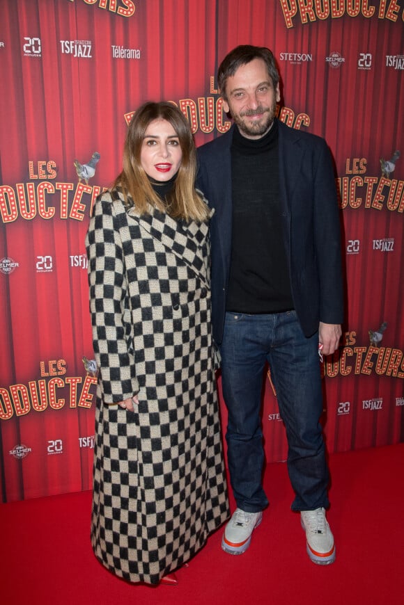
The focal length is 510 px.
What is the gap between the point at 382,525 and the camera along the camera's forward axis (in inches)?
91.2

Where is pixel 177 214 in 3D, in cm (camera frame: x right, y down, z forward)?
(-9, -32, 187)

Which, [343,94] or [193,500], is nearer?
[193,500]

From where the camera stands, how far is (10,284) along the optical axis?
2369 mm

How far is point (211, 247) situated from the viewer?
2064mm

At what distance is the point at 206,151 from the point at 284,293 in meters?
0.66

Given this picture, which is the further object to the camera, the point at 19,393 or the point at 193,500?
the point at 19,393

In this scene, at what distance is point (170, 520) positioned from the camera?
75.0 inches

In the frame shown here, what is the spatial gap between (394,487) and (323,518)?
0.62 metres

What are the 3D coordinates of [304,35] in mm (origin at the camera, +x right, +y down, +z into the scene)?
(495, -1298, 2492)

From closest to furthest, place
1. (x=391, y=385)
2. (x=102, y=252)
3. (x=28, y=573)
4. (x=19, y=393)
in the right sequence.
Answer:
(x=102, y=252)
(x=28, y=573)
(x=19, y=393)
(x=391, y=385)

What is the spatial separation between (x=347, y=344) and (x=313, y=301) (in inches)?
36.7

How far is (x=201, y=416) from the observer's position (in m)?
2.01

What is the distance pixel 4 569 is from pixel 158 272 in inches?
53.9

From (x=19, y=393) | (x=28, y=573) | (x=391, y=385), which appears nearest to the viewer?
(x=28, y=573)

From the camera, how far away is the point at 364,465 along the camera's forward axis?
9.31 feet

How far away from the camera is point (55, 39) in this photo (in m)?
2.20

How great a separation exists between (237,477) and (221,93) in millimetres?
1633

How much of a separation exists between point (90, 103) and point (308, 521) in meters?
2.06

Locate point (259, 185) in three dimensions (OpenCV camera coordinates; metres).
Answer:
(0.22, -0.46, 2.00)

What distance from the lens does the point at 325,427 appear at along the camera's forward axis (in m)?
2.95

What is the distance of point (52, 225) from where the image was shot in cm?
236

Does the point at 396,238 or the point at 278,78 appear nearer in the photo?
the point at 278,78
